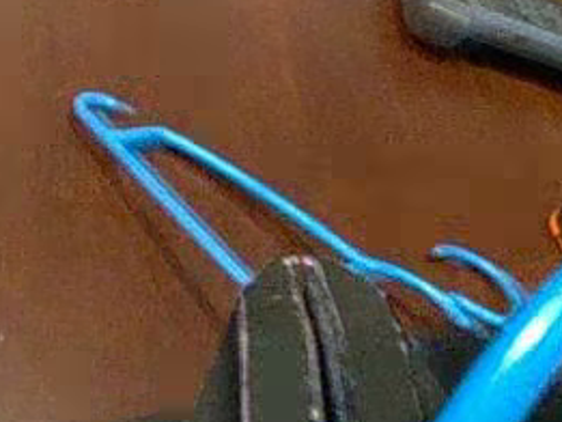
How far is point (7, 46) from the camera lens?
0.421 meters

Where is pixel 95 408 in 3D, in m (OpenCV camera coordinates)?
(-0.070, 0.073, 0.322)

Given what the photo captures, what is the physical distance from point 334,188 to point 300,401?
38.2 centimetres

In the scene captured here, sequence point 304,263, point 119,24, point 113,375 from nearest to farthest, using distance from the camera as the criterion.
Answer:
point 304,263 → point 113,375 → point 119,24

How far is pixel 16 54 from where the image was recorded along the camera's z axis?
1.375ft

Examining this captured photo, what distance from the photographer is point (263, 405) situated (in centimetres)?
7.5

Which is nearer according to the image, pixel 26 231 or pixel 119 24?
pixel 26 231

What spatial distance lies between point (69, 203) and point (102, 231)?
2.0cm

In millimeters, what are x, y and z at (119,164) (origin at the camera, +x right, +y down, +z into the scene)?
(-77, -22, 402)

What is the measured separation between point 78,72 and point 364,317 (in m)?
0.368

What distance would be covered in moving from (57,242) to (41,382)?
0.065m

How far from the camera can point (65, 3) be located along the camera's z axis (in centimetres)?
45.9

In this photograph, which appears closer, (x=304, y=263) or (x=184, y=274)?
(x=304, y=263)

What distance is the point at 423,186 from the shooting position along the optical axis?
0.489 m

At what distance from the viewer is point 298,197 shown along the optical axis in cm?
44.1

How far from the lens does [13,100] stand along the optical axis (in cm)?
40.0

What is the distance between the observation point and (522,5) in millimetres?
614

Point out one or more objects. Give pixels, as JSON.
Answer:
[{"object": "blue hanger", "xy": [552, 308]}]
